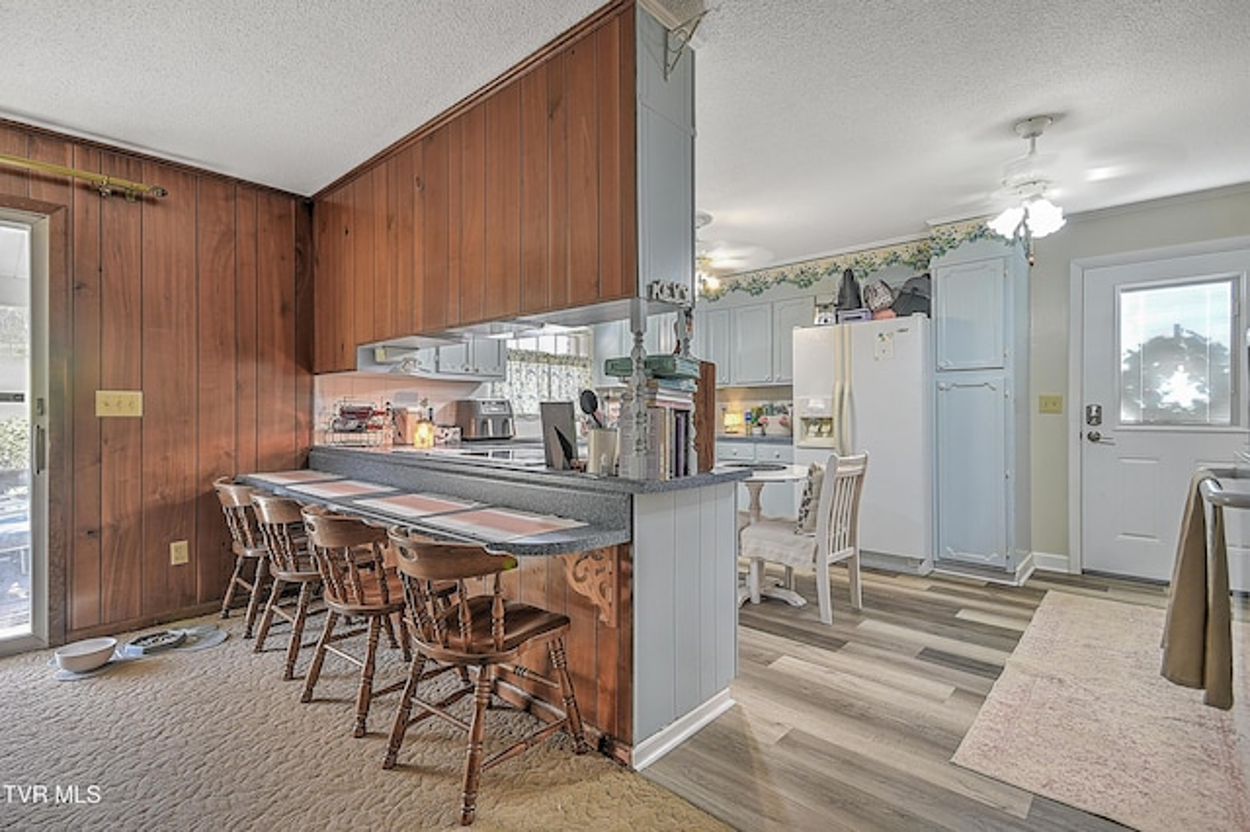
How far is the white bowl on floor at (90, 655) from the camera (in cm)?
268.6
